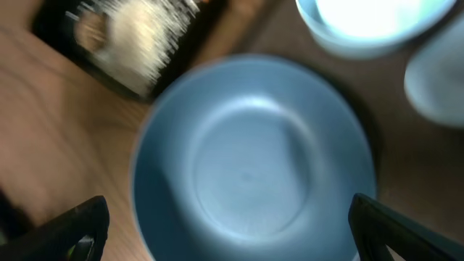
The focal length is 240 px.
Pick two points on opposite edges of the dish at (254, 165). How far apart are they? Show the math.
True span: about 20.1 cm
Opposite edges: (134, 158), (371, 158)
Span in the image = 371 - 134 = 237 px
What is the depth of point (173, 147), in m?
0.248
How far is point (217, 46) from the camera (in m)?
0.279
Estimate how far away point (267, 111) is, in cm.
23.4
